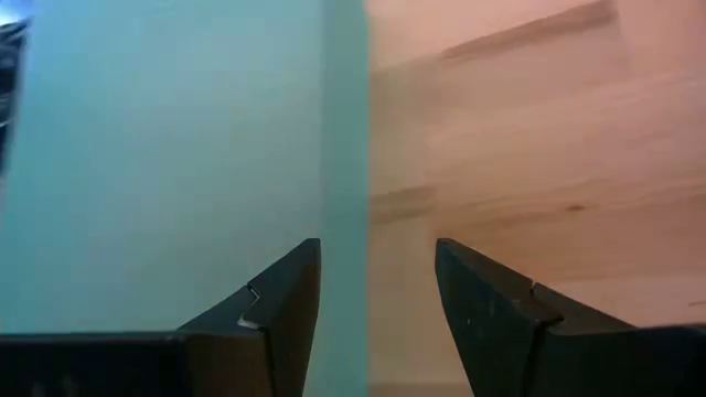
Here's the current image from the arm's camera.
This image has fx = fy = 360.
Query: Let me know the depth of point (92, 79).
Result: It's about 19.3 cm away.
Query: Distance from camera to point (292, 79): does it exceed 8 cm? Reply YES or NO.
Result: YES
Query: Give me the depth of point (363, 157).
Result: About 21.2 cm.
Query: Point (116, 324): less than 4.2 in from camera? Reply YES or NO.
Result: NO
